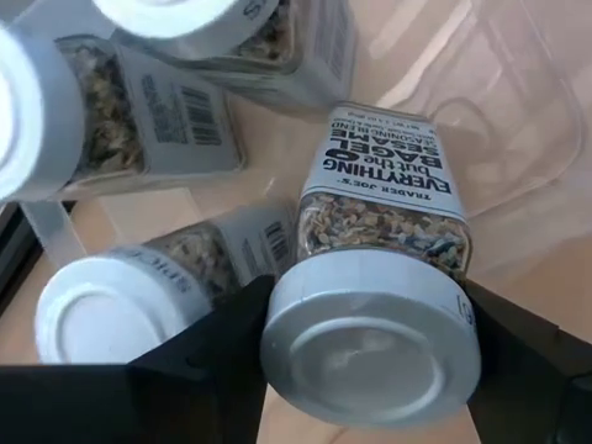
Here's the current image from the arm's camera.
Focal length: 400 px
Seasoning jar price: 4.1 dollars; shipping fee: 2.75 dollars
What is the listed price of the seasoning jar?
4.1 dollars
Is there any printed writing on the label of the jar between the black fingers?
Yes, there is.
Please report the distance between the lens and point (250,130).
approximately 18.9 cm
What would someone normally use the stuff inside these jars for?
It is normally sprinkled on food to add flavor.
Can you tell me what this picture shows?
A gripper with black fingers is holding a white-capped jar of seasoning, with several similar jars lying around it.
